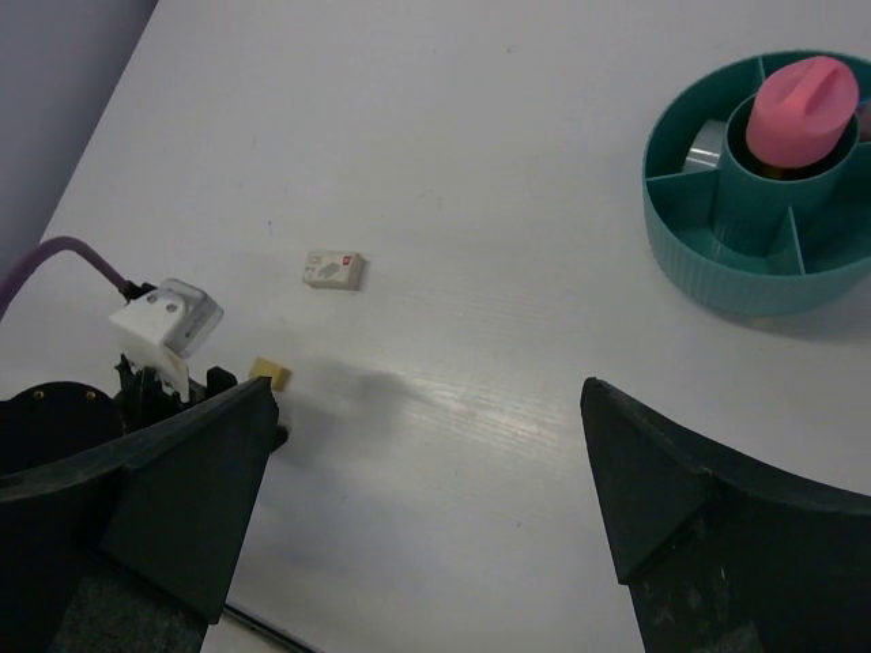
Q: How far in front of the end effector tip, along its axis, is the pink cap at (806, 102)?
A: 0.151 m
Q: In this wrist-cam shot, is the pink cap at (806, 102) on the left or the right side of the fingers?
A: right
